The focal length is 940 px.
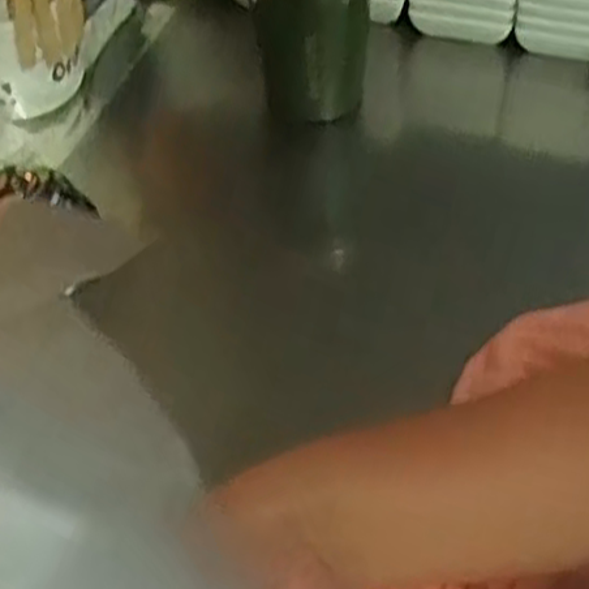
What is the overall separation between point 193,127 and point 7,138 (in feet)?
0.571

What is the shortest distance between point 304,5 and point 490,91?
0.209 meters

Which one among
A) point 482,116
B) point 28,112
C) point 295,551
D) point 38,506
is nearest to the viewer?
point 38,506

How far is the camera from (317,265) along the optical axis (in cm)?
80.5

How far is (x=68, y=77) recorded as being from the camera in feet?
2.205

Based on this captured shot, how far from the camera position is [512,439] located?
33.1cm

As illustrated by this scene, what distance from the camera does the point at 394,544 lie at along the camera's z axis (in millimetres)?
324

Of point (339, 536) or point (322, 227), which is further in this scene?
point (322, 227)

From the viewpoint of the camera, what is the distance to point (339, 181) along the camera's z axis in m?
0.741

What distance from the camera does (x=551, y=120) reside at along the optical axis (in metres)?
0.721

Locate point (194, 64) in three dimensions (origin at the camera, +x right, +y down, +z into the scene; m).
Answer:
(-0.079, -0.183, 0.772)

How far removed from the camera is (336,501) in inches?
12.43

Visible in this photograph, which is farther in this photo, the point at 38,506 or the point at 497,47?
the point at 497,47

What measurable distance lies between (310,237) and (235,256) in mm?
79

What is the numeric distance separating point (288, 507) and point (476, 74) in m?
0.504

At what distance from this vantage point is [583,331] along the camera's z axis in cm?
50.9

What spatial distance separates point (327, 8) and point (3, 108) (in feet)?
0.761

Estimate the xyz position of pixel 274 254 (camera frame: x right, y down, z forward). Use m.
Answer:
(-0.016, -0.033, 0.813)

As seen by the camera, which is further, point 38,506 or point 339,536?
point 339,536

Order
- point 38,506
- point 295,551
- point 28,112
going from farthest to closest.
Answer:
1. point 28,112
2. point 295,551
3. point 38,506

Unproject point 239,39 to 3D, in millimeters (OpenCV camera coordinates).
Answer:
(-43, -201, 765)

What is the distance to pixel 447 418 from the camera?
340 mm

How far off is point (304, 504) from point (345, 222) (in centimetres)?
47.5
